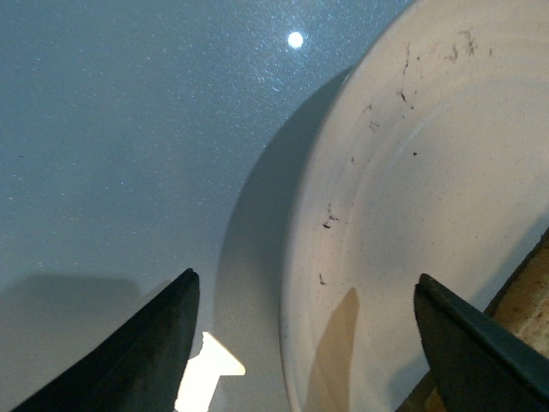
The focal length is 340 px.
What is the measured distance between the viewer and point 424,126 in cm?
12.2

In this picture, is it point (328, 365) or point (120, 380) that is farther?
point (328, 365)

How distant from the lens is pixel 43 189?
0.342 feet

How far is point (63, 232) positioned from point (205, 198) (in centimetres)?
4.5

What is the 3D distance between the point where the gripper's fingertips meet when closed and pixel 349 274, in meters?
0.02

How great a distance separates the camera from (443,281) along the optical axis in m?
0.13

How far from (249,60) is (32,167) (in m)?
0.08

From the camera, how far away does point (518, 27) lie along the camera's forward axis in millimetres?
121

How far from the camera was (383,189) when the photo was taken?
0.12 meters

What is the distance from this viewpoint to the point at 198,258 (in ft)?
0.38

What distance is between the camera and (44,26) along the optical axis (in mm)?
102

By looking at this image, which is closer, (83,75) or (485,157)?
(83,75)

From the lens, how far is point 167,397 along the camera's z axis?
8.2cm

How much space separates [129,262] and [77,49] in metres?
0.07

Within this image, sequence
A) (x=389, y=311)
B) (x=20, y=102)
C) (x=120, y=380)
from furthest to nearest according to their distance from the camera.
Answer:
(x=389, y=311), (x=20, y=102), (x=120, y=380)

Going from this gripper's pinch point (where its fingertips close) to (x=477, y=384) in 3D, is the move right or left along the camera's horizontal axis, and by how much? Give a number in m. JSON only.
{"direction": "right", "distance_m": 0.036}

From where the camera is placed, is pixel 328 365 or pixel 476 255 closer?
pixel 328 365

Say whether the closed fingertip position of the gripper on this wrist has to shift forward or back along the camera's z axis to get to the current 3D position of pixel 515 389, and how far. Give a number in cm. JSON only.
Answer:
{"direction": "back", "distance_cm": 3.7}

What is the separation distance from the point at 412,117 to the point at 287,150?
45mm

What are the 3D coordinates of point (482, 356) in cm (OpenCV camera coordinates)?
(4.4, 3.1, 7.2)

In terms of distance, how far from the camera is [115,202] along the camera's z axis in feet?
0.36

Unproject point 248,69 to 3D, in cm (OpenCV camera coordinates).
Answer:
(-0.9, -4.9, 11.8)

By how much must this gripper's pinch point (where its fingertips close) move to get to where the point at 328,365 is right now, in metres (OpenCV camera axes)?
(0.009, 0.028, 0.008)

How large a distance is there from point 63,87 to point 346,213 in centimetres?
9.7

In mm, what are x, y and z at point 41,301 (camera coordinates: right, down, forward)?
(-72, 28, 106)

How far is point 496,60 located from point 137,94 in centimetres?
12.9

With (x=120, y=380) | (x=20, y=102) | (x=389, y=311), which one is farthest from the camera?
(x=389, y=311)
